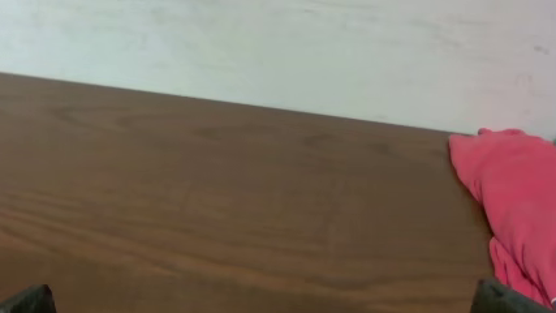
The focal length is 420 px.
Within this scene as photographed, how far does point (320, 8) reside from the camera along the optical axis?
0.541 m

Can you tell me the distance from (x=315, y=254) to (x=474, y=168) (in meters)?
0.245

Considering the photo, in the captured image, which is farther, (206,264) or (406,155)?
(406,155)

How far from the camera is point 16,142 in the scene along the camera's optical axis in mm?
460

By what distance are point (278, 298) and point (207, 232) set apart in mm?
90

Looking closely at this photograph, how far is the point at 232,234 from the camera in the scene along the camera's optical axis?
1.211 ft

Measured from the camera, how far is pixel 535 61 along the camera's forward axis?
1.788ft

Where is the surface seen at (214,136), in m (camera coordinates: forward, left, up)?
(0.524, 0.080, 0.025)

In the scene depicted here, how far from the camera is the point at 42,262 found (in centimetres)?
31.5

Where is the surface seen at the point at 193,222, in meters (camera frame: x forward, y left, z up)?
(0.377, 0.077, -0.059)

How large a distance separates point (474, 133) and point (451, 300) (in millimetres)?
332

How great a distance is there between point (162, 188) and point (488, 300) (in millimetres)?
363

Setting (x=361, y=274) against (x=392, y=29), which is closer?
(x=361, y=274)

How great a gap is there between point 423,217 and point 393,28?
252mm

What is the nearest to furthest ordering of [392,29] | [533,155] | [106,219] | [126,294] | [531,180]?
[126,294] < [106,219] < [531,180] < [533,155] < [392,29]

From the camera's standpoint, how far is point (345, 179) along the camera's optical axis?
1.539 ft

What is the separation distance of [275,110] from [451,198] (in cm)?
26.8

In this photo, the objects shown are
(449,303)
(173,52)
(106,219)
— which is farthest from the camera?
(173,52)

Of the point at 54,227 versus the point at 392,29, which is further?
the point at 392,29

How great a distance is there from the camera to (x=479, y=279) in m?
0.357

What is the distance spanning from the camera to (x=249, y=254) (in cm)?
35.0

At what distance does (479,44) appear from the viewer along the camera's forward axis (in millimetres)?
542

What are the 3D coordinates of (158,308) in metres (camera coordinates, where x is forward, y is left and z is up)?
(0.292, 0.085, -0.107)
